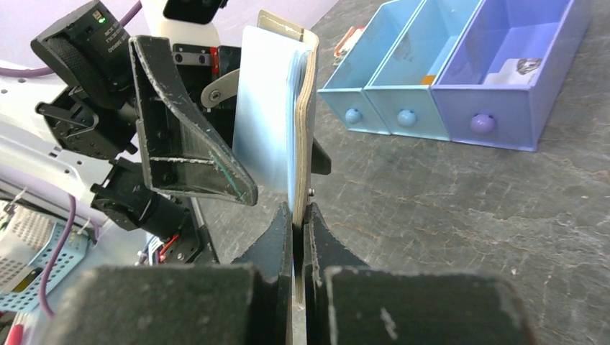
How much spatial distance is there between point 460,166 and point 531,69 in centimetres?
12.2

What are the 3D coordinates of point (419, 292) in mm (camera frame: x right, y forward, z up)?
(12, 32, -12)

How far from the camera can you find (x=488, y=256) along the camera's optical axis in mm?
240

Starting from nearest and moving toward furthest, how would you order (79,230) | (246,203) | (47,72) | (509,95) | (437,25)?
(246,203), (509,95), (47,72), (437,25), (79,230)

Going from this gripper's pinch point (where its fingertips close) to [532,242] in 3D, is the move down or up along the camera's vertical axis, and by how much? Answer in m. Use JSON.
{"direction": "down", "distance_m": 0.034}

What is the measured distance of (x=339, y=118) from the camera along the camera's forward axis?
0.412m

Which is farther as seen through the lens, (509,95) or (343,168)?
(343,168)

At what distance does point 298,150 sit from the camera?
0.107 m

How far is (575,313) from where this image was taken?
0.635ft

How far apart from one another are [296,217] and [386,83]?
0.275 meters

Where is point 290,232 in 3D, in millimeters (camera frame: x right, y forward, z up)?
(-4, 105, -20)

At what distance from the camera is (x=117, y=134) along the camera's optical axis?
0.307 metres

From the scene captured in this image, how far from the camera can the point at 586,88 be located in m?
0.269

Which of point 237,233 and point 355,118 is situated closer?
point 355,118

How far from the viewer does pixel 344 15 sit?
659 mm

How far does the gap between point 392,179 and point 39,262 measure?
0.774 meters

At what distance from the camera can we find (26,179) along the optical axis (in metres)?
0.667

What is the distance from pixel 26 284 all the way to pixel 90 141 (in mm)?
607

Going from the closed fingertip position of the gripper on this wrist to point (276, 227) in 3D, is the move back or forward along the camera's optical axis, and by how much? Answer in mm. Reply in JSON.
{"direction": "back", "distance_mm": 39}

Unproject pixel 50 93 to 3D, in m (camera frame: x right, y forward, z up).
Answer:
(-0.249, 0.304, 0.079)

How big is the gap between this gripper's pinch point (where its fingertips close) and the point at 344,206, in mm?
212

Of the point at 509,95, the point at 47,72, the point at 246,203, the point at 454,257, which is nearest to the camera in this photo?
the point at 246,203

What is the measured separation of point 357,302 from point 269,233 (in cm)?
7.4

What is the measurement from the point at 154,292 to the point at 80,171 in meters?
0.470

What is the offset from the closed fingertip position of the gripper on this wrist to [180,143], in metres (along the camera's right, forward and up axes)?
(-0.078, 0.051, 0.036)

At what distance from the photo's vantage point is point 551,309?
0.201 m

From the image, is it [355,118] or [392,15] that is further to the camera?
[392,15]
